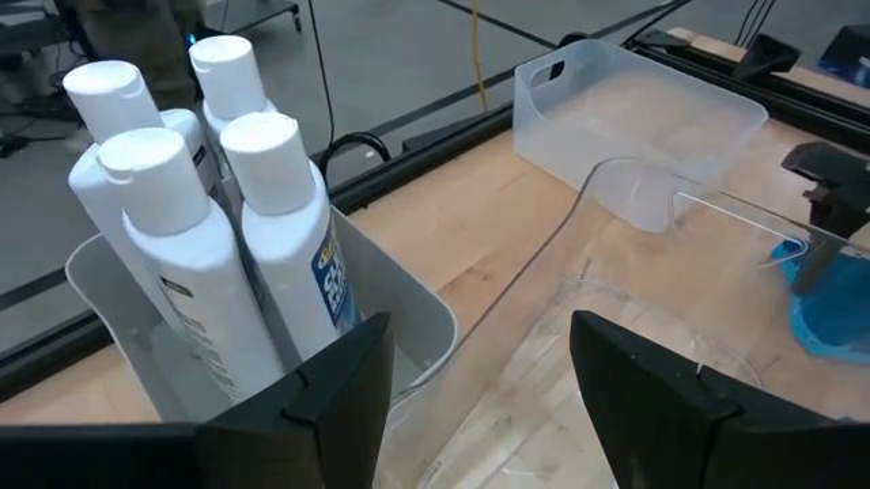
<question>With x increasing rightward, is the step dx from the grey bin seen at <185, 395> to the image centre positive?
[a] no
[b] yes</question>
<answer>[b] yes</answer>
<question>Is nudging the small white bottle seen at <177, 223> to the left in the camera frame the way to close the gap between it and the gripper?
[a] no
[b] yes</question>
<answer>[a] no</answer>
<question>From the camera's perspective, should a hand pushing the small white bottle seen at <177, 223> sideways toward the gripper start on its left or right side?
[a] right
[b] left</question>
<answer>[b] left</answer>
